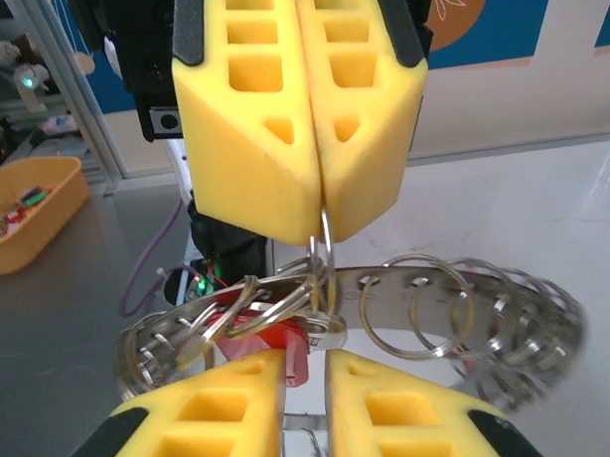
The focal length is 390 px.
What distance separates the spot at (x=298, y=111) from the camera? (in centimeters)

6.6

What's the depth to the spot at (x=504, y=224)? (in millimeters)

556

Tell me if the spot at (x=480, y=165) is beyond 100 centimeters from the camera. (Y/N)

N.

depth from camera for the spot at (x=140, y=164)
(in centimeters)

74.9

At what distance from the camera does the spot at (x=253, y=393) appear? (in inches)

2.7

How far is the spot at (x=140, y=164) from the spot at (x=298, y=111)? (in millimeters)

760

